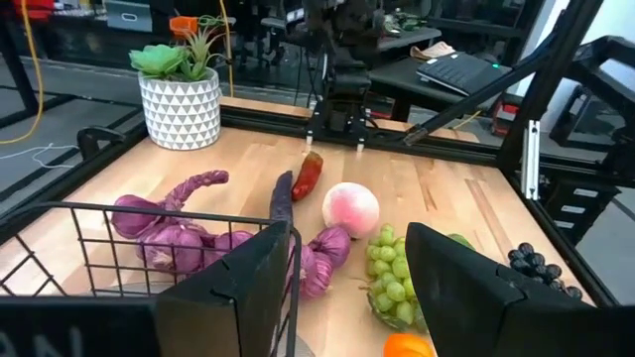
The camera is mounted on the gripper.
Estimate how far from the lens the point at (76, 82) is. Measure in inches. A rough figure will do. 129
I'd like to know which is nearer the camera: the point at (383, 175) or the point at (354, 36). point at (354, 36)
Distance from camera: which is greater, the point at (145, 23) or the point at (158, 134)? point at (145, 23)
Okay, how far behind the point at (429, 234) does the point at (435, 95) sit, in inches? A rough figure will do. 31
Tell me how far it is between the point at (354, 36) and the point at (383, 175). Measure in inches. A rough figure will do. 10
